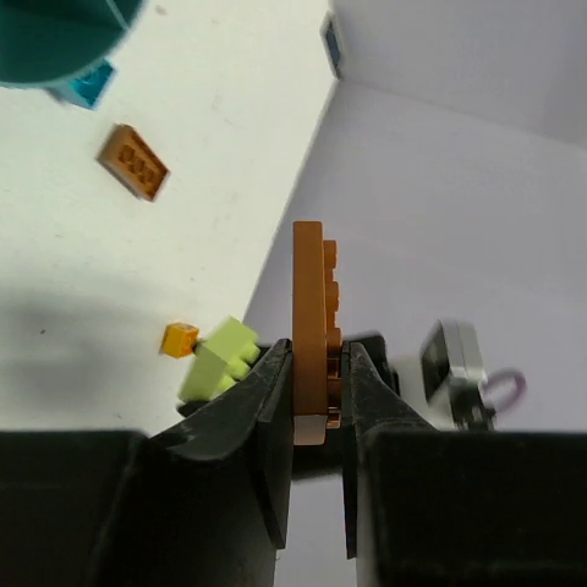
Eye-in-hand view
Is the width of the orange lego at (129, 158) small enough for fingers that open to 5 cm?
yes
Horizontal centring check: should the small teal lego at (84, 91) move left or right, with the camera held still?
right
